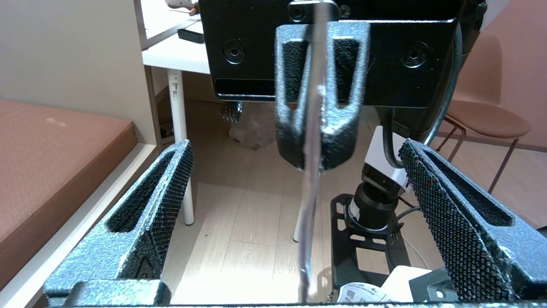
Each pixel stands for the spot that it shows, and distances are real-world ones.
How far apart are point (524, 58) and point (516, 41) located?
0.455ft

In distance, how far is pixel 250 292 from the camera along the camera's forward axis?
38.43 inches

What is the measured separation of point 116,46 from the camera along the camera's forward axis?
0.72m

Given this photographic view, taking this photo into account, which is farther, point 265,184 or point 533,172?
point 533,172

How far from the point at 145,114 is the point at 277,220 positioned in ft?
2.32

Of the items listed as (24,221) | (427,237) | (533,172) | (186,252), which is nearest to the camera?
(24,221)

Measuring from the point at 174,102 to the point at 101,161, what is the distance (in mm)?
258

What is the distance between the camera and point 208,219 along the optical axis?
119.5cm

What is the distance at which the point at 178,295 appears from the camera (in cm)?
93.5

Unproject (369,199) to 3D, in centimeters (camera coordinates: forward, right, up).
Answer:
(55.6, 18.8, -8.3)

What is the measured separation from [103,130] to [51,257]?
35.5 centimetres

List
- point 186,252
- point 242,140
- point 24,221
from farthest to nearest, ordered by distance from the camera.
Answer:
point 242,140, point 186,252, point 24,221

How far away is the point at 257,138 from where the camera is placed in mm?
1635

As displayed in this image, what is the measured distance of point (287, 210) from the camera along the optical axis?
4.272 ft

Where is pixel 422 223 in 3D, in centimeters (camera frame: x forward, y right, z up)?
(136.0, 72.2, -32.1)

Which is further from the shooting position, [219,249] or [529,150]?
[529,150]

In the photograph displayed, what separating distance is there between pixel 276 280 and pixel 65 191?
73.6 centimetres

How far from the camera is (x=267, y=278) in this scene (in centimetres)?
102.6

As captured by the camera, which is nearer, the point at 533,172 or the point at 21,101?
the point at 21,101

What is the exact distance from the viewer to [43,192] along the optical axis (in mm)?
561

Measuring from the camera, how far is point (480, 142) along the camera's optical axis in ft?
7.14

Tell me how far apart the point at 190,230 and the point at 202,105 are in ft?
3.41

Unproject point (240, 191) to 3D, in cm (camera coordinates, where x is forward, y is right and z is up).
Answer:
(134.7, -16.6, -16.1)
